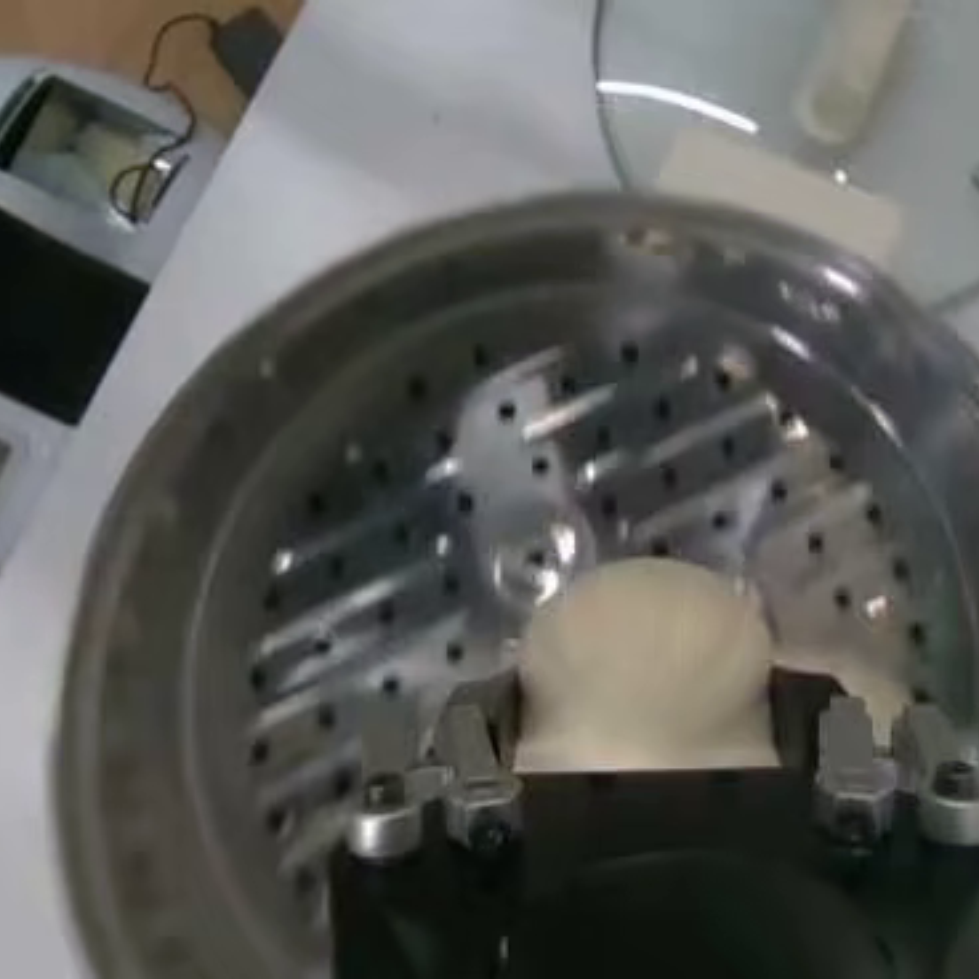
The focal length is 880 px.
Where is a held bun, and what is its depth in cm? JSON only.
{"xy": [645, 669], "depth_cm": 22.6}
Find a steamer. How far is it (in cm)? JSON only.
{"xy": [379, 575], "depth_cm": 31.6}
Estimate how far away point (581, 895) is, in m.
0.13
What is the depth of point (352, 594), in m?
0.32
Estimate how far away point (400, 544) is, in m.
0.32
